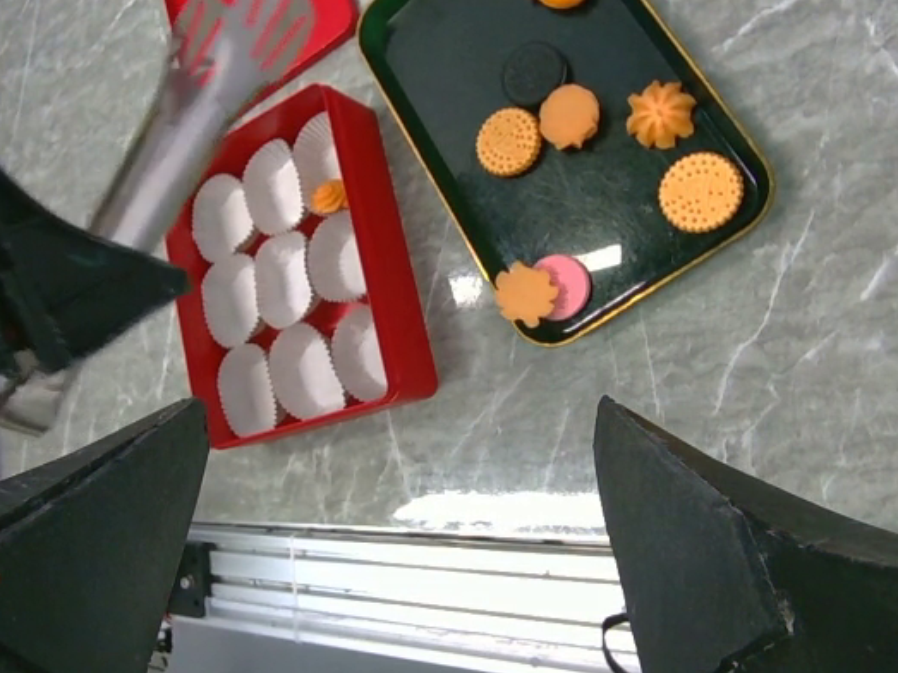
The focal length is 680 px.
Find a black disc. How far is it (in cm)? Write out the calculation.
Location: (534, 69)
Edges: (507, 96), (557, 49)
Apparent span = sqrt((557 - 507)^2 + (96 - 49)^2) = 69 px
True span: about 4.6 cm
Distance = focal length * true span / apparent span = 680 * 4.6 / 69 = 45.3 cm
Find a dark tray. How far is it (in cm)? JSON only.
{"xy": [443, 26], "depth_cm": 51.8}
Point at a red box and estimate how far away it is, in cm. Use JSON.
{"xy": [382, 246], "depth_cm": 50.1}
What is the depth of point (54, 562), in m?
0.088
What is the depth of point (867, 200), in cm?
37.7
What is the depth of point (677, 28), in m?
0.433
